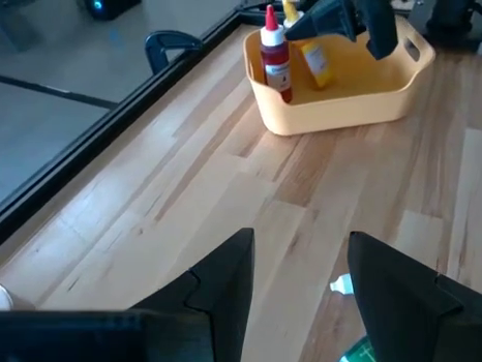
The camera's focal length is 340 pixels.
(1) how to center the jaws on the orange-yellow bottle? left or right, up or down, how much
Solution: right 32 millimeters, up 79 millimeters
(2) Is the fingertip distance to the orange bin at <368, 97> shorter than 200 millimeters?
Solution: no
(3) how far do the fingers have to go forward to get to the white label at <278, 79>
Solution: 339 millimeters
(4) Are you pointing at the white label at <278, 79> closely enough that the miss is under 20 millimeters?
Solution: no
(5) Please estimate how far the orange-yellow bottle lies ahead of the gripper tips along its pointing axis.
Solution: 372 millimeters
